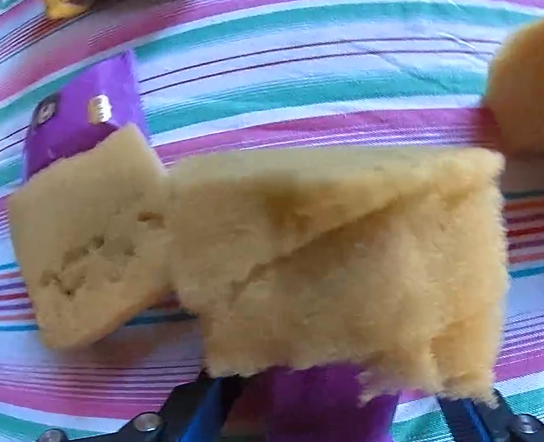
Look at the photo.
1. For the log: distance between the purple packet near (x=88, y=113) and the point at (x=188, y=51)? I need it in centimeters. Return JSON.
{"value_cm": 5.7}
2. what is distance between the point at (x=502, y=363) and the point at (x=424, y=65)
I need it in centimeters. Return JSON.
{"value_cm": 12.4}
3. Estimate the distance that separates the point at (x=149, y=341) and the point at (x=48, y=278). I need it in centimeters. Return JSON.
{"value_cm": 4.6}
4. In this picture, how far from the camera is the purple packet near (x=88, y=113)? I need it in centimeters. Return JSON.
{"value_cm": 12.2}
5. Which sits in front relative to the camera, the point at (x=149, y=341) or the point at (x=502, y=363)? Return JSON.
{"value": "point at (x=502, y=363)"}
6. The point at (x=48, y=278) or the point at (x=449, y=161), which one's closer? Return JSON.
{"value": "point at (x=449, y=161)"}
